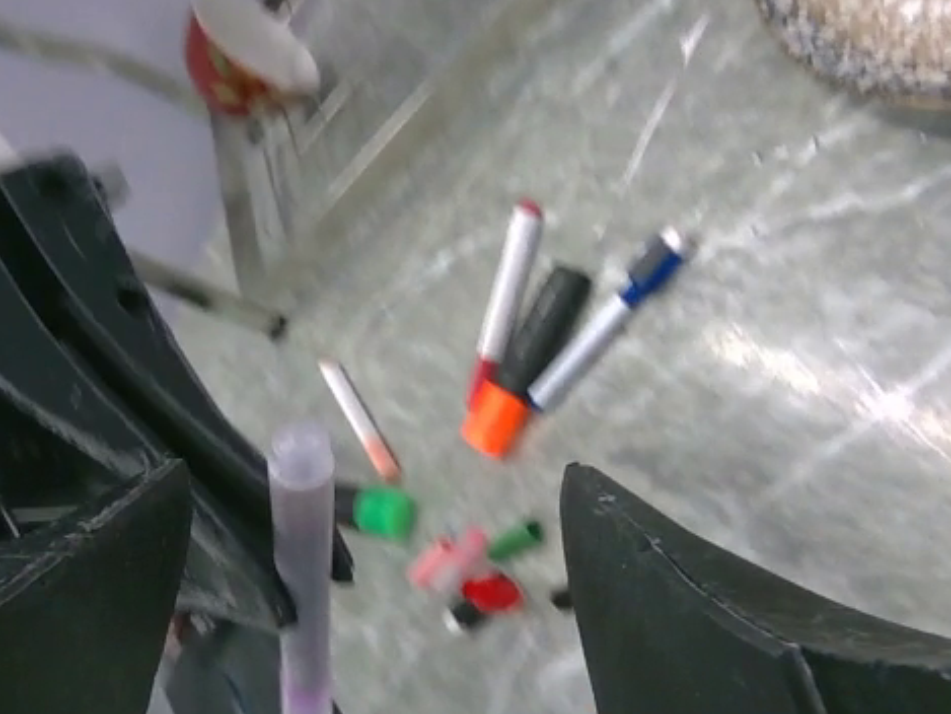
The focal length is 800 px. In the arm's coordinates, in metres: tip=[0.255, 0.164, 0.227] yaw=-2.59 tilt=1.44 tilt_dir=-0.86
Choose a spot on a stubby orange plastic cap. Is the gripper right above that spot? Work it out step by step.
Stubby orange plastic cap: pixel (495, 422)
Going straight down, the gripper lands at: (371, 481)
Offset right in the image ≈ -0.146 m (as if seen from straight overhead; perspective puts the point's pixel right of the landing spot)
Offset up in the image ≈ 0.123 m
Image right, in the arm's axes = (cos(yaw), sin(yaw)) = (cos(-2.59), sin(-2.59)) = (-0.852, -0.524)
Image up, in the arm's axes = (-sin(yaw), cos(yaw)) = (0.524, -0.852)
Move = offset right · image right + offset up · image up = -0.146 · (-0.852, -0.524) + 0.123 · (0.524, -0.852) = (0.189, -0.028) m
New position = tip + move = (0.255, 0.164) + (0.189, -0.028) = (0.444, 0.136) m
Distance to move = √(0.189² + (-0.028)²) = 0.191 m
Lined up (within 0.02 m)? 0.191 ≥ 0.02, so no
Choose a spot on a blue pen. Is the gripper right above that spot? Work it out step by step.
Blue pen: pixel (662, 256)
Going straight down, the gripper lands at: (371, 481)
Offset right in the image ≈ -0.040 m (as if seen from straight overhead; perspective puts the point's pixel right of the landing spot)
Offset up in the image ≈ 0.171 m
Image right, in the arm's axes = (cos(yaw), sin(yaw)) = (cos(-2.59), sin(-2.59)) = (-0.852, -0.524)
Image up, in the arm's axes = (-sin(yaw), cos(yaw)) = (0.524, -0.852)
Move = offset right · image right + offset up · image up = -0.040 · (-0.852, -0.524) + 0.171 · (0.524, -0.852) = (0.124, -0.125) m
New position = tip + move = (0.255, 0.164) + (0.124, -0.125) = (0.379, 0.039) m
Distance to move = √(0.124² + (-0.125)²) = 0.176 m
Lined up (within 0.02 m)? 0.176 ≥ 0.02, so no
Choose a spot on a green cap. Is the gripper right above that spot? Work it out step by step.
Green cap: pixel (382, 510)
Going straight down, the gripper lands at: (371, 481)
Offset right in the image ≈ -0.236 m
Offset up in the image ≈ 0.099 m (as if seen from straight overhead; perspective puts the point's pixel below the landing spot)
Image right, in the arm's axes = (cos(yaw), sin(yaw)) = (cos(-2.59), sin(-2.59)) = (-0.852, -0.524)
Image up, in the arm's axes = (-sin(yaw), cos(yaw)) = (0.524, -0.852)
Move = offset right · image right + offset up · image up = -0.236 · (-0.852, -0.524) + 0.099 · (0.524, -0.852) = (0.253, 0.039) m
New position = tip + move = (0.255, 0.164) + (0.253, 0.039) = (0.508, 0.203) m
Distance to move = √(0.253² + 0.039²) = 0.256 m
Lined up (within 0.02 m)? 0.256 ≥ 0.02, so no
